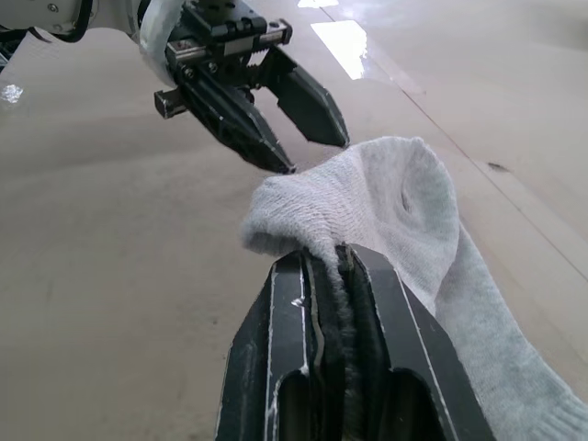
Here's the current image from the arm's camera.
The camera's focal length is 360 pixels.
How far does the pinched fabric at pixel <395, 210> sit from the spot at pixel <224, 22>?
Close to 13.2cm.

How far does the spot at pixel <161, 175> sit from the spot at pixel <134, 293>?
Close to 9.7cm.

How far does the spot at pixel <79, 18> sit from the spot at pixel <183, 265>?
Close to 17.3cm.

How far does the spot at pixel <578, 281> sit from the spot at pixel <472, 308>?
Close to 7.4cm.

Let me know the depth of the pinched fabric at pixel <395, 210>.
It's about 15.7cm away.

